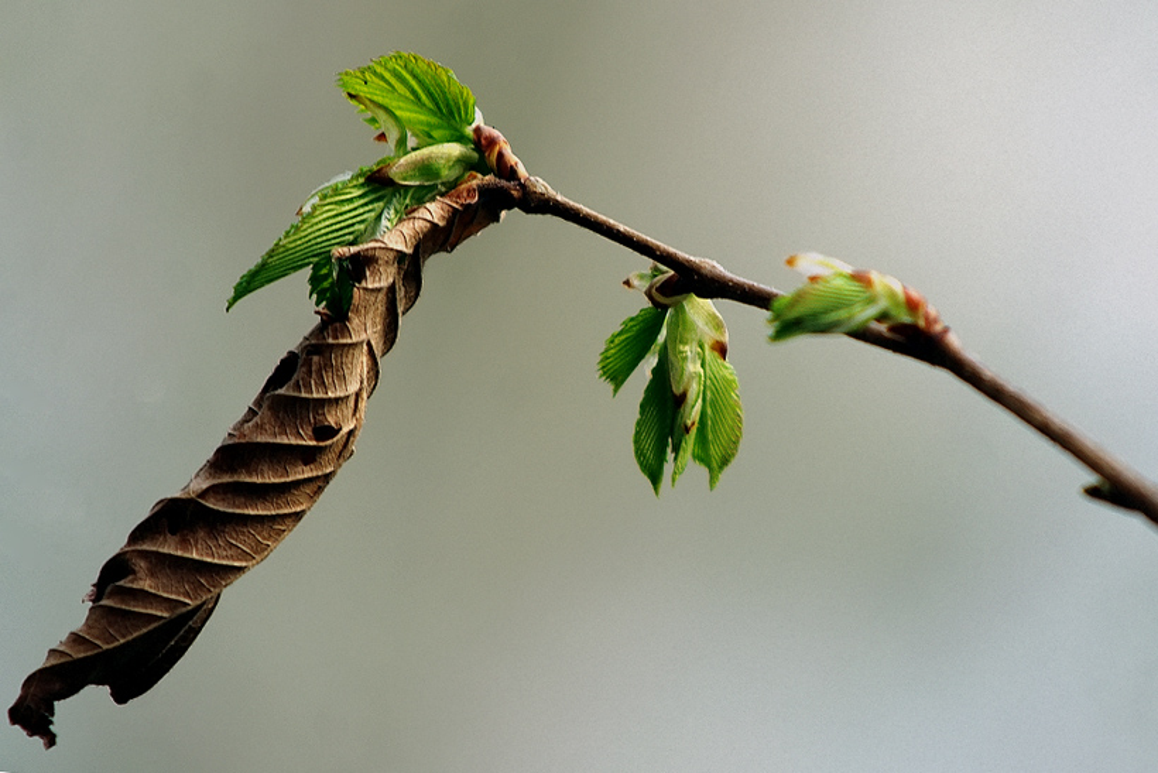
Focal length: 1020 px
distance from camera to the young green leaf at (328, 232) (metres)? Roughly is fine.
0.11
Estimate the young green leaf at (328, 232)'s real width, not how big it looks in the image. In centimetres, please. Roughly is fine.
1
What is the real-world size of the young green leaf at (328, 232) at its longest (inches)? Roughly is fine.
1
